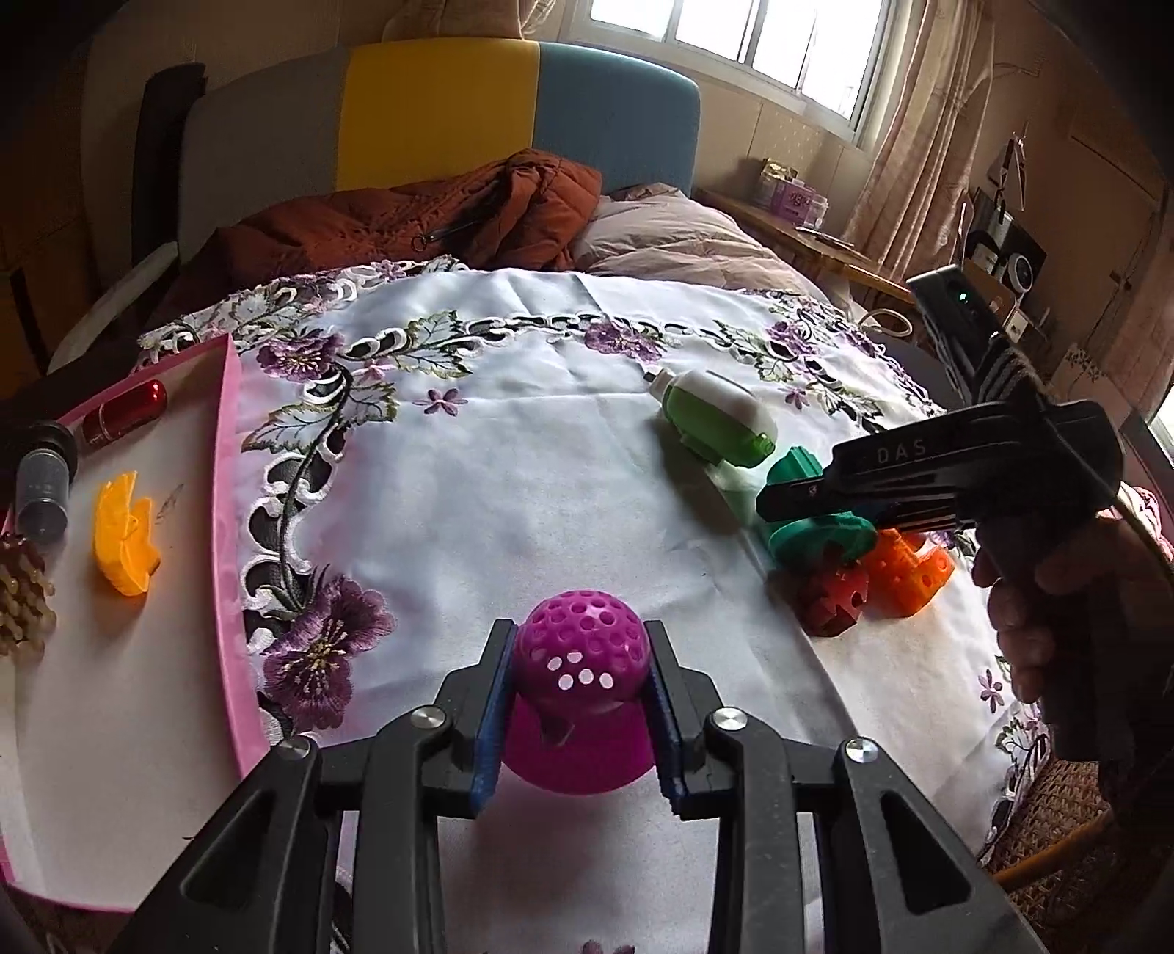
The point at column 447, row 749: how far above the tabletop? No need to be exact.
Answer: It's 7 cm up.
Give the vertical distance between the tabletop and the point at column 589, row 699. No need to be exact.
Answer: It's 6 cm up.
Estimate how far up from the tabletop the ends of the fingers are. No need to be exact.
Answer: I'd estimate 3 cm.
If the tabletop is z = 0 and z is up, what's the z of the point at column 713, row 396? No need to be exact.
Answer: It's 4 cm up.
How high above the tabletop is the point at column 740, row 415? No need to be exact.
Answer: It's 4 cm up.
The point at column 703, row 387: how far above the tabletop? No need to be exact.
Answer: It's 4 cm up.
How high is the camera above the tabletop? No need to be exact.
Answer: The camera is at 15 cm.
